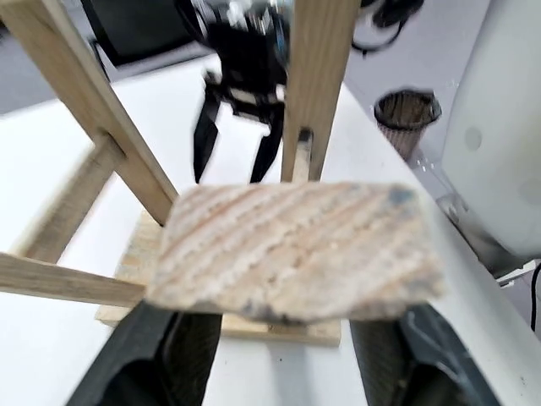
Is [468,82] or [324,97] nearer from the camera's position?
[324,97]

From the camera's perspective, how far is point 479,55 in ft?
0.654

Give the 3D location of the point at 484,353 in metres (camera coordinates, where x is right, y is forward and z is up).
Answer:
(0.179, 0.222, -0.114)

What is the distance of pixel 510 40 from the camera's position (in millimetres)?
167

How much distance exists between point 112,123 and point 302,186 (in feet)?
0.515

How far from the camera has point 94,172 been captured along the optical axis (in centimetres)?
16.1

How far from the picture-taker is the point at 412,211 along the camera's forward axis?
0.200ft

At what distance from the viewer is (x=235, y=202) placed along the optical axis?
0.067m

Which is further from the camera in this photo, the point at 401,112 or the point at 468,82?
the point at 401,112

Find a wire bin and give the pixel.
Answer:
(407,108)

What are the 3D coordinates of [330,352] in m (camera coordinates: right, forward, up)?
(0.046, 0.233, -0.117)

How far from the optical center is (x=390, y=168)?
0.335 m

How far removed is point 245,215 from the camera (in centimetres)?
6.5

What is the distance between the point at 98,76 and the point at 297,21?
11.5 cm

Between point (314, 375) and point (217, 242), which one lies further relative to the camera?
point (314, 375)

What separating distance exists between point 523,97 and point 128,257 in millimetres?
347

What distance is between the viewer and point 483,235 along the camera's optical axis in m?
0.258
